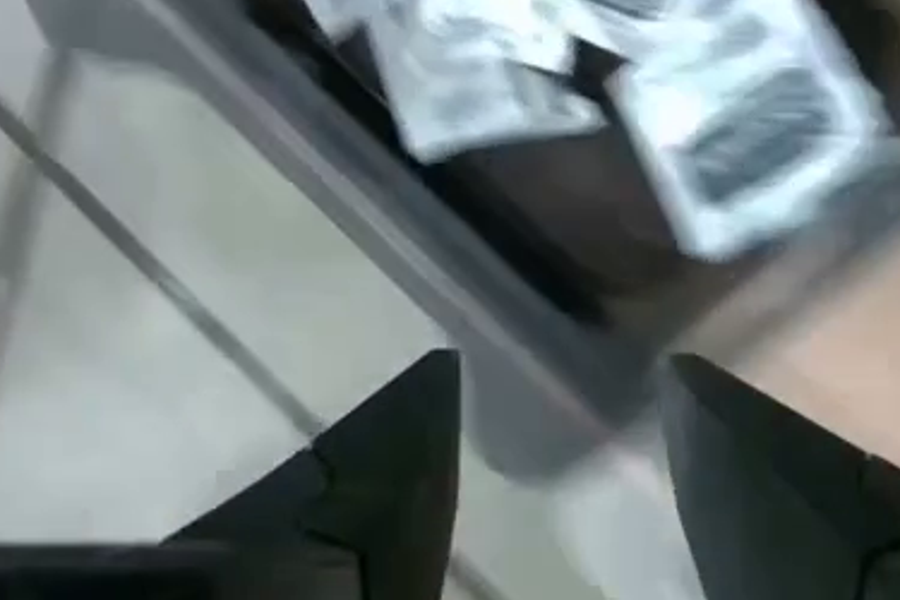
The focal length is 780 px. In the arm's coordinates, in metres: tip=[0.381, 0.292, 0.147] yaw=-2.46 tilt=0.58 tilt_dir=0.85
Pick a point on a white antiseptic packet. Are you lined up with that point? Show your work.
White antiseptic packet: at (752, 114)
Going straight down, the gripper lands at: (803, 160)
Gap right in the picture: about -0.014 m
Gap up in the picture: about 0.011 m
Picture right, in the arm's axes = (cos(yaw), sin(yaw)) = (cos(-2.46), sin(-2.46)) = (-0.777, -0.630)
Picture up, in the arm's axes = (-sin(yaw), cos(yaw)) = (0.630, -0.777)
Move = gap right * picture right + gap up * picture up = -0.014 * (-0.777, -0.630) + 0.011 * (0.630, -0.777) = (0.018, 0.000) m
New position = tip + move = (0.381, 0.292) + (0.018, 0.000) = (0.399, 0.292) m
Length of the move = sqrt(0.018^2 + 0.000^2) = 0.018 m
Lined up (within 0.02 m)? 0.018 < 0.02, so yes
